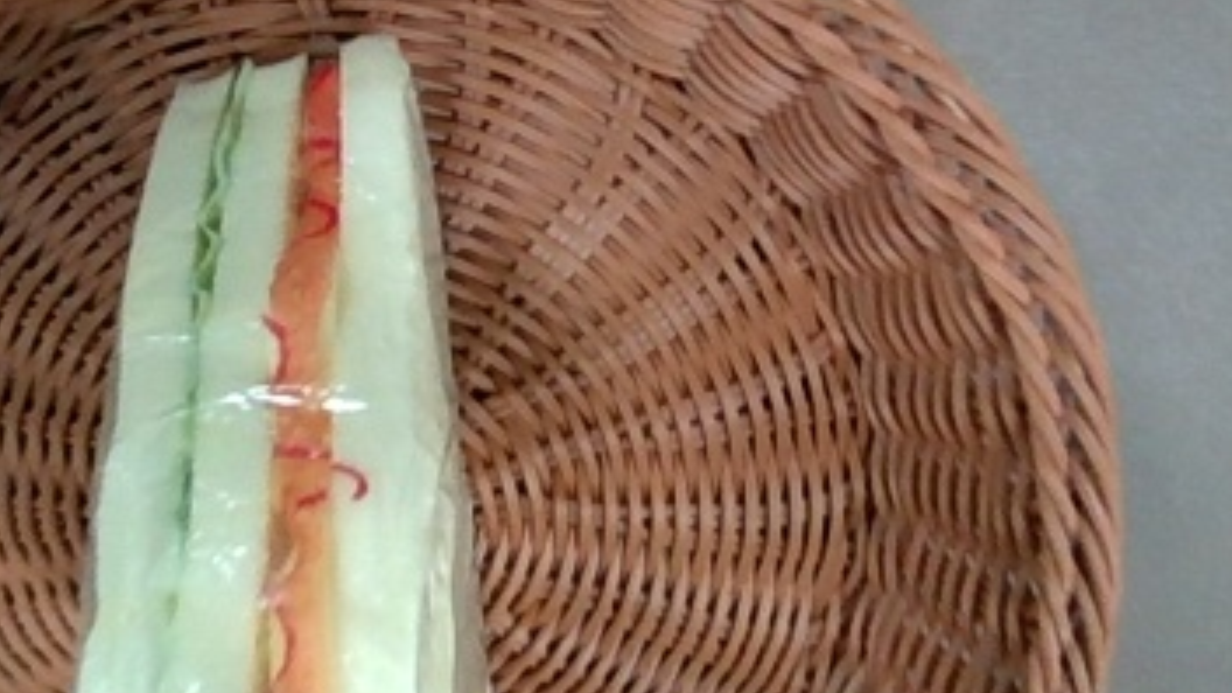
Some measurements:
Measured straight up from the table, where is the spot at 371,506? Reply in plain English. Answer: Its height is 94 mm.
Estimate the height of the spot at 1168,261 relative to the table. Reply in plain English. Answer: It's 0 mm up.
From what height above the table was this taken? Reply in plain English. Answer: It's 285 mm up.
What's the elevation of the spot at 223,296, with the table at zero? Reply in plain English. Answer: Its height is 71 mm.
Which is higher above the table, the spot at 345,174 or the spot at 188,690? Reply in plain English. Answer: The spot at 188,690 is higher.
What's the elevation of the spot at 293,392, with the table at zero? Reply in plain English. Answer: It's 84 mm up.
